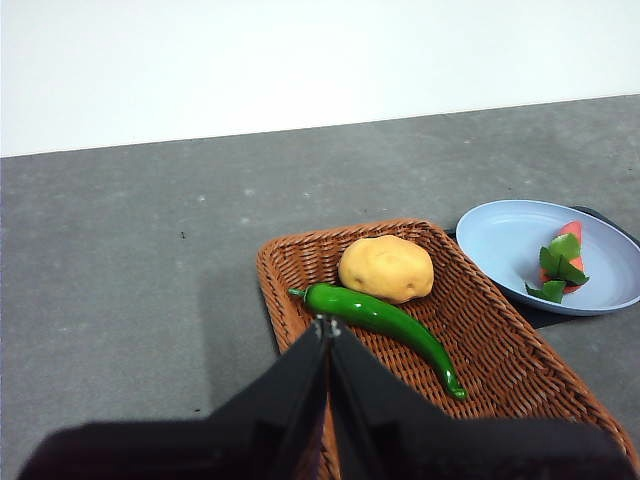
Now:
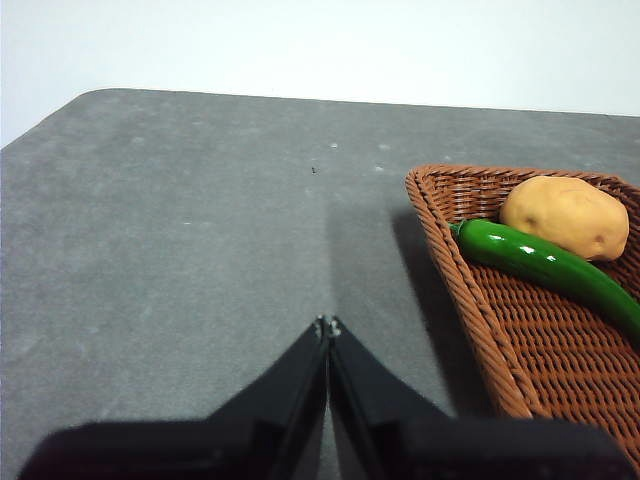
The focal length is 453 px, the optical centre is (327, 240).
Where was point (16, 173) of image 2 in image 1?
out of view
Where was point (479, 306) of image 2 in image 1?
hidden
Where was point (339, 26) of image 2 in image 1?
[187, 72]
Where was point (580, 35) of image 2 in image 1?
[409, 51]
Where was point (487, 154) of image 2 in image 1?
[340, 183]
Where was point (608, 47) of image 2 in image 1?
[435, 58]
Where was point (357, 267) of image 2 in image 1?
[227, 342]
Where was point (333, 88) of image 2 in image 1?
[195, 127]
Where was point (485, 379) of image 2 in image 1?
hidden
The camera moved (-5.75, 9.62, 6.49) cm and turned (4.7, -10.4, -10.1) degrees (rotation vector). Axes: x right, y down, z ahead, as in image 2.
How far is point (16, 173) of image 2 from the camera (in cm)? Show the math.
Match in image 1: out of view, so can't triangulate
Depth: about 44.4 cm
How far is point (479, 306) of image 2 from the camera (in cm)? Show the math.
Match in image 1: hidden, so can't triangulate
Depth: about 23.0 cm
